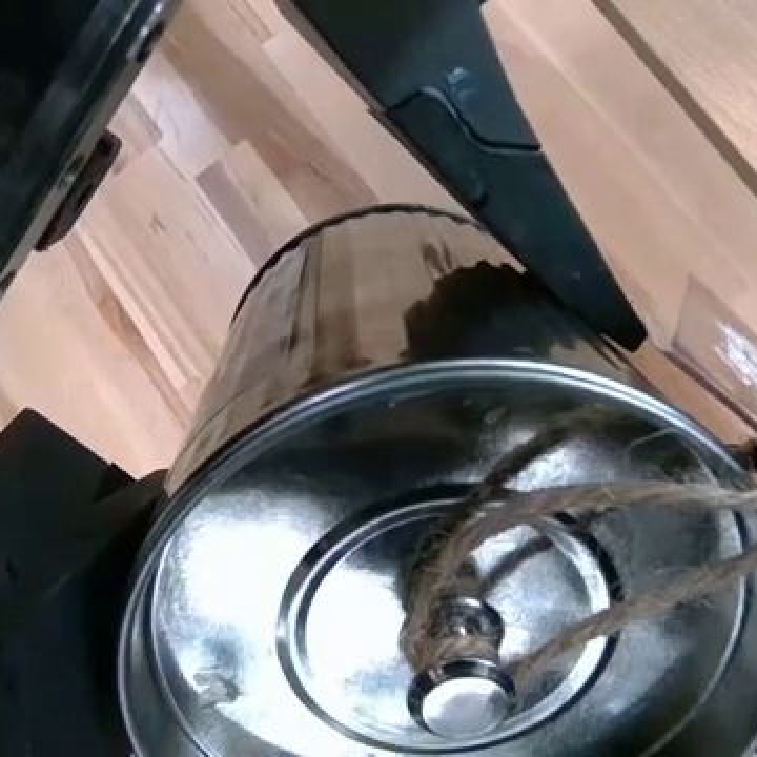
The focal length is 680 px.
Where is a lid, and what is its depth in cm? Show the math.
Pixel: (266, 669)
Endpoints: (144, 558), (713, 558)
Span in the image = 713 - 144 = 569 px
Physical span ~ 6.4 cm
Distance = focal length * physical span / span in the image = 680 * 6.4 / 569 = 7.6 cm
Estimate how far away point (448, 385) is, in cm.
7.0
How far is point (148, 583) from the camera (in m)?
0.077
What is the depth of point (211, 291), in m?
0.456
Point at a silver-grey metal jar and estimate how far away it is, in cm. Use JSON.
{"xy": [406, 358], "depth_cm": 7.0}
